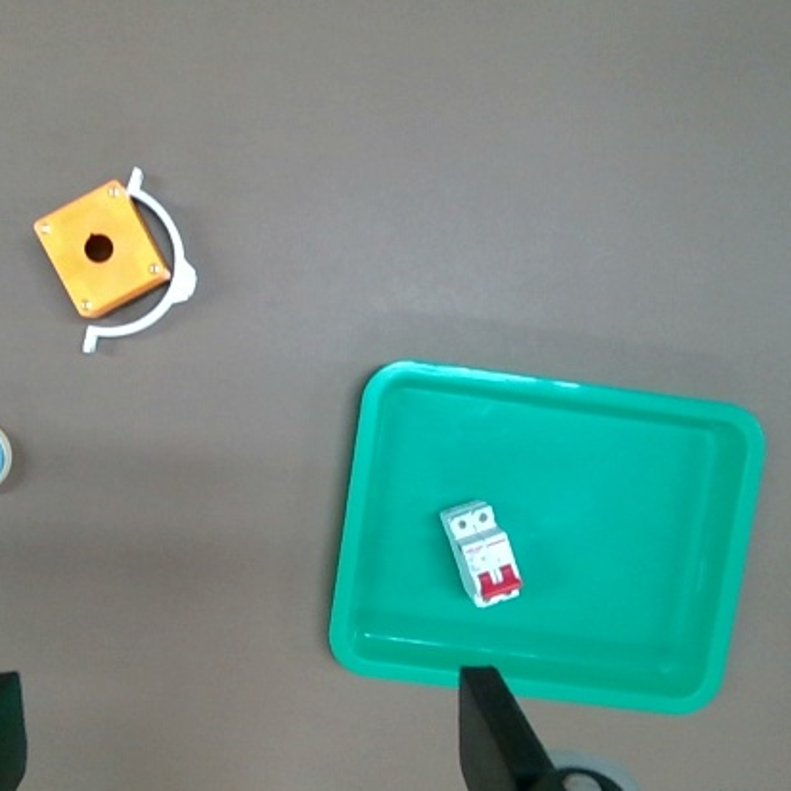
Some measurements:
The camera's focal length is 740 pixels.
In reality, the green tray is 32.6cm wide.
